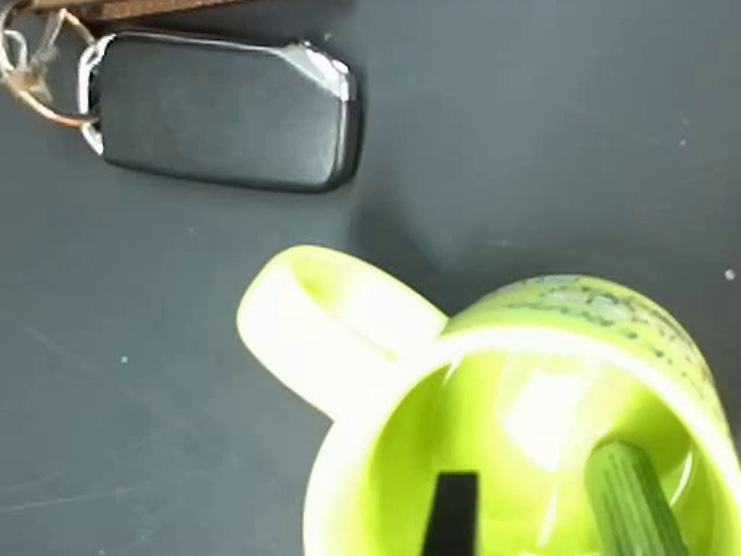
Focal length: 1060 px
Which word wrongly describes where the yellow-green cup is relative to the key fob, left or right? Left.
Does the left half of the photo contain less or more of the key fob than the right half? More.
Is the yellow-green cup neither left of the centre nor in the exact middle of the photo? Yes.
